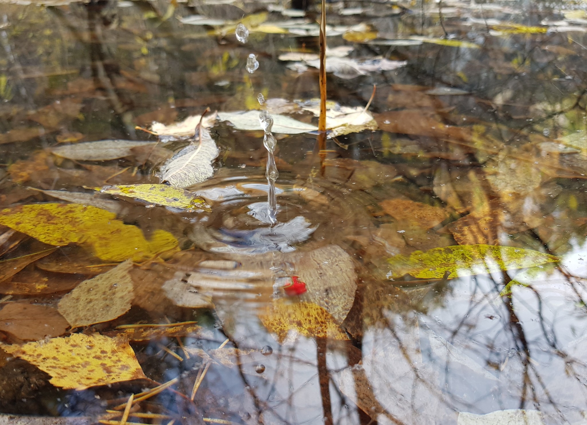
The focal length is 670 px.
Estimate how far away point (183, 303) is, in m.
0.286
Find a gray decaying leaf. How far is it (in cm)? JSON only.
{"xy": [99, 149], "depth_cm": 40.8}
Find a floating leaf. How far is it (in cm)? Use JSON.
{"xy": [466, 261], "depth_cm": 30.2}
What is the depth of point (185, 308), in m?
0.283
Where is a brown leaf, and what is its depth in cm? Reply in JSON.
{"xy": [419, 124], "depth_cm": 43.9}
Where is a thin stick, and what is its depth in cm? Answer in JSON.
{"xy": [199, 381], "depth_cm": 25.4}
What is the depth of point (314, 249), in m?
0.316
